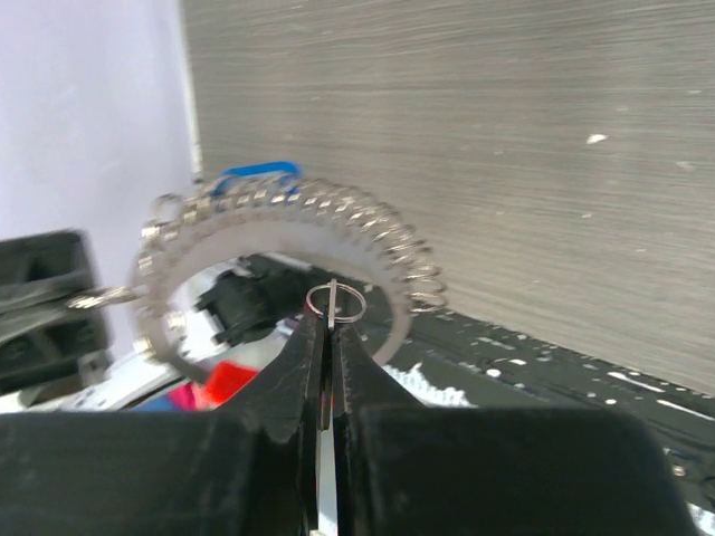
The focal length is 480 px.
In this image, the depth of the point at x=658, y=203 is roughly 37.8 cm.
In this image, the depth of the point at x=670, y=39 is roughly 34.5 cm.
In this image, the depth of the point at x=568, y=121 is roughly 40.3 cm.
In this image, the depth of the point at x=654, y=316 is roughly 40.2 cm.
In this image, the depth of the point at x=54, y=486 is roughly 3.0 cm.
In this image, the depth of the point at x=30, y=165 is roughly 66.9 cm.
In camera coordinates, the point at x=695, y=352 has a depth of 39.0 cm.
